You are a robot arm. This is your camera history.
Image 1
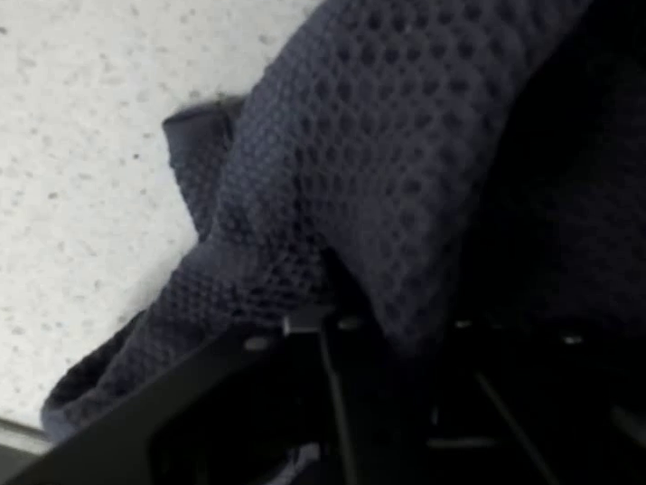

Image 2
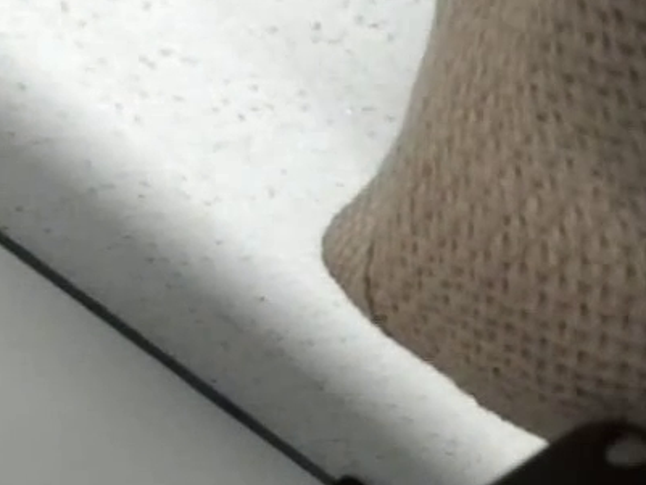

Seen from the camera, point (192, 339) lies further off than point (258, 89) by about 10.1 cm.
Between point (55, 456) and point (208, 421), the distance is 6.3 cm.
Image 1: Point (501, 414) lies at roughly 9.9 cm from the camera.
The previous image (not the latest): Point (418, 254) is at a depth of 12.0 cm.
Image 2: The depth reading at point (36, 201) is 44.1 cm.
